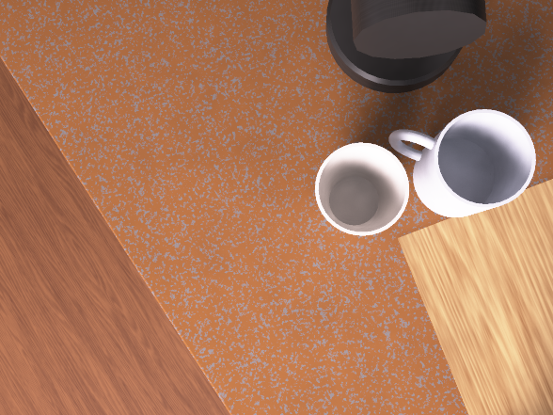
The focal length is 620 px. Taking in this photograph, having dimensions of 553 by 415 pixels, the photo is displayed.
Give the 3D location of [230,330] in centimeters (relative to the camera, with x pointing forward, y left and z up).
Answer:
(62.6, 4.6, -12.5)

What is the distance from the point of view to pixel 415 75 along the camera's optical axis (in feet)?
1.98

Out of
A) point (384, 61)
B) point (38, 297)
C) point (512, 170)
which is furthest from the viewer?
point (38, 297)

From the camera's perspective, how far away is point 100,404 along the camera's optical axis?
143.7 centimetres

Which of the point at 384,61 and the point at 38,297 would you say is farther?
the point at 38,297

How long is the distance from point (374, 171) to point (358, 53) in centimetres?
12.0

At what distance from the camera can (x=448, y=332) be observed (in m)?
0.61

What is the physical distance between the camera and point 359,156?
563 millimetres

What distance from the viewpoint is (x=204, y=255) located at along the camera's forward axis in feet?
2.08

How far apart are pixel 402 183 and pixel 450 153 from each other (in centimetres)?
11.6

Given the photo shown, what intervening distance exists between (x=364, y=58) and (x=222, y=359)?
333 mm

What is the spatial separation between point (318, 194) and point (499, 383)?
271 millimetres

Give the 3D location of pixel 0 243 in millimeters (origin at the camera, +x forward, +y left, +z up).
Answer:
(1485, 667, -86)

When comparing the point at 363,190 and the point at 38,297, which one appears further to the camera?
the point at 38,297

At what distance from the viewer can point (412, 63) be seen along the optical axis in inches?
23.84

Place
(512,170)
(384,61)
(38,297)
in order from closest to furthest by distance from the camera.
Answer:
(512,170) → (384,61) → (38,297)

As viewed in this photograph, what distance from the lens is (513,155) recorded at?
55.8 centimetres

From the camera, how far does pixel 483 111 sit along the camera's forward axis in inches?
20.54

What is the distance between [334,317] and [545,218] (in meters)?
0.23

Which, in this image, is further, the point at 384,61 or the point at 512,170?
the point at 384,61

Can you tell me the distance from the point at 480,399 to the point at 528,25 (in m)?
0.38

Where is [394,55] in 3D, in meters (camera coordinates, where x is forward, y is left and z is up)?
(0.554, -0.106, 0.137)

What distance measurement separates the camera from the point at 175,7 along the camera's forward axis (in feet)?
2.17
